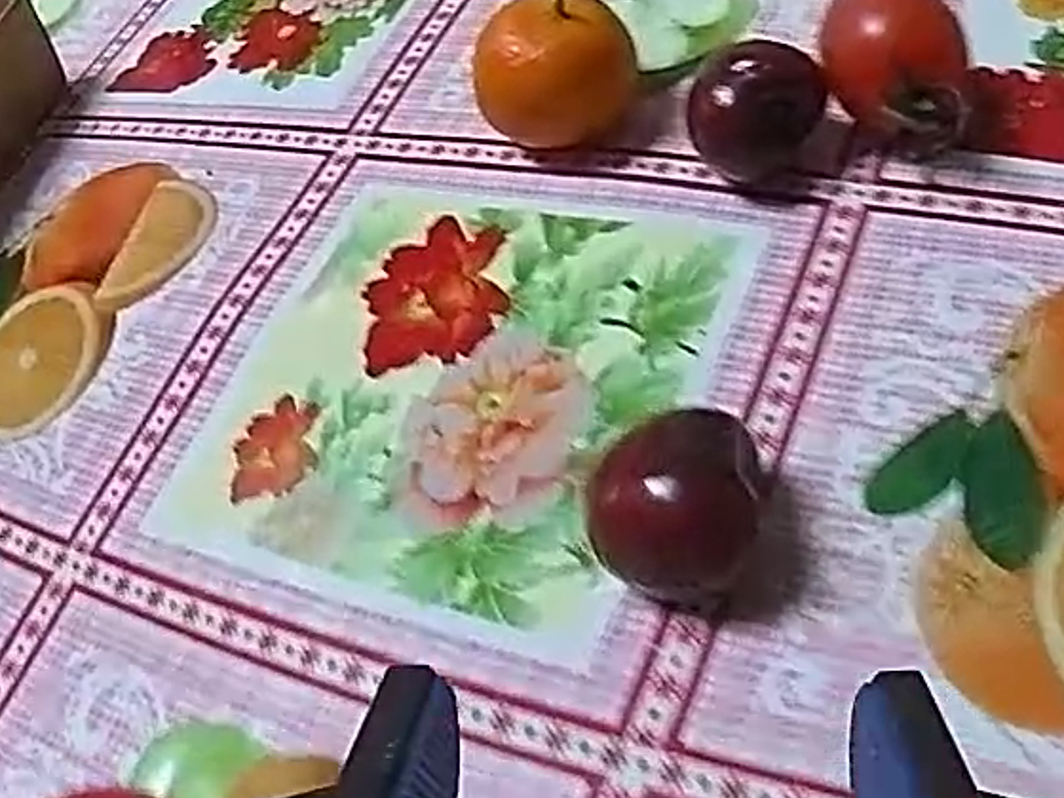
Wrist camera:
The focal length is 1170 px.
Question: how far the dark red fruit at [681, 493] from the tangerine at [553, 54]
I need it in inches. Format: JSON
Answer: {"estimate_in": 4.3}

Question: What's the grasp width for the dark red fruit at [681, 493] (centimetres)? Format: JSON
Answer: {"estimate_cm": 2.6}

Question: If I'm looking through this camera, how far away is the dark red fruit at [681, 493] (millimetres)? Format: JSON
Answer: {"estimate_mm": 170}

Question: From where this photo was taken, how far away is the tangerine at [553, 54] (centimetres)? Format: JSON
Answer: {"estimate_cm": 23.5}

